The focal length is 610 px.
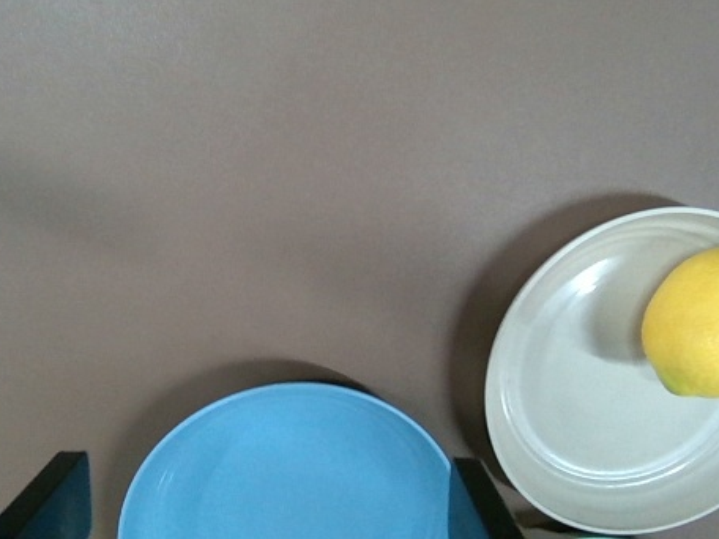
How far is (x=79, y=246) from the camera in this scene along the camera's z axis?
12.33 inches

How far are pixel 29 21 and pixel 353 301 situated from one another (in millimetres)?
221

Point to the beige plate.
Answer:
(573, 405)

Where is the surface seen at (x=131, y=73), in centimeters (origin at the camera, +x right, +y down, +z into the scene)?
(-11.5, -9.9, 29.8)

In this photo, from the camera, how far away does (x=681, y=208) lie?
1.114 feet

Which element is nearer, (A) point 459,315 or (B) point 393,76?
(B) point 393,76

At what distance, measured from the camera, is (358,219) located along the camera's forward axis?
0.336 meters

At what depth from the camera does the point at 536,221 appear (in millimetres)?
353

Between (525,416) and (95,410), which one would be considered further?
(525,416)

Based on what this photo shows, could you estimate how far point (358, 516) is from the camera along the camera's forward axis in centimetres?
37.1

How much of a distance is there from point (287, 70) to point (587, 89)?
0.537ft

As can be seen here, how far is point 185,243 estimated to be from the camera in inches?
12.70

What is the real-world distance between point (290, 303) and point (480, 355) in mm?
116

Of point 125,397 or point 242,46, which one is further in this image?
point 125,397

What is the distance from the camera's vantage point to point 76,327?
32.3cm

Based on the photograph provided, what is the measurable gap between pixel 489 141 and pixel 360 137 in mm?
71

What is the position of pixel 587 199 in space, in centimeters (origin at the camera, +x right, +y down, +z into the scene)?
(12.8, -4.0, 35.6)

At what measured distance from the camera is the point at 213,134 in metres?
0.312
